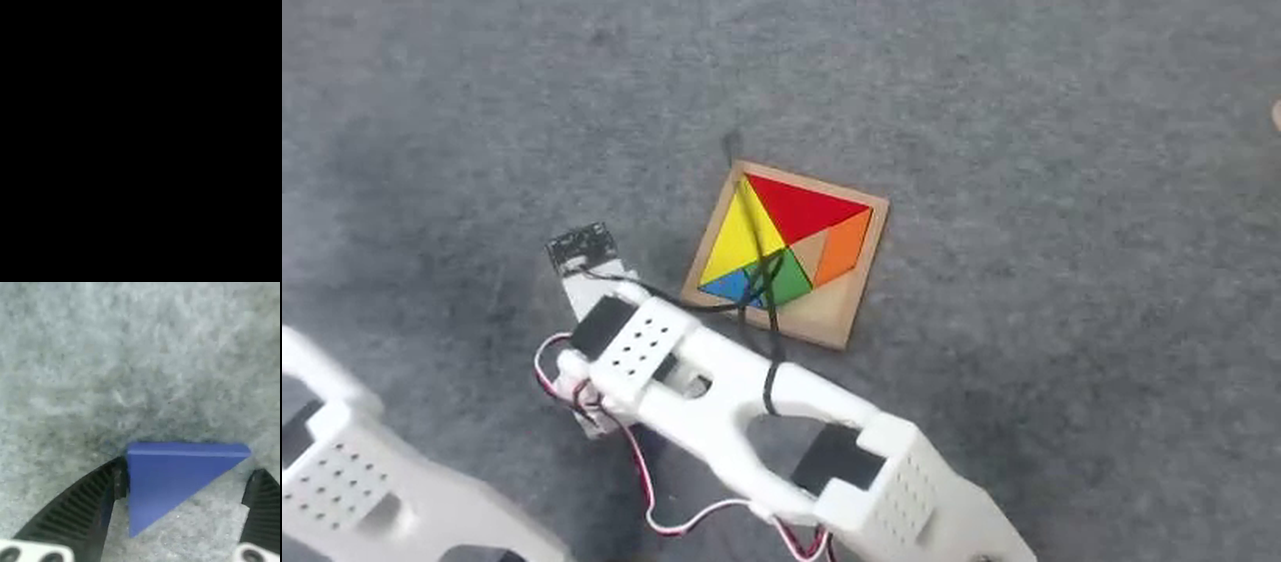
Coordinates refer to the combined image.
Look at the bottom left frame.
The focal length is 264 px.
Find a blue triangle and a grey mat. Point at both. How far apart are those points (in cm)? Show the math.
Blue triangle: at (171, 471), depth: about 12.3 cm
Grey mat: at (127, 352), depth: about 11.2 cm
Difference across the image: about 5.6 cm
Depth difference = 12.3 - 11.2 = 1.1 cm
Straight-line distance = sqrt(difference across the image^2 + depth difference^2) = sqrt(5.6^2 + 1.1^2) = 5.7 cm
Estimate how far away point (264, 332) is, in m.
0.105
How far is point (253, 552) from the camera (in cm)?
7.6
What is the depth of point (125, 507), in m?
0.146
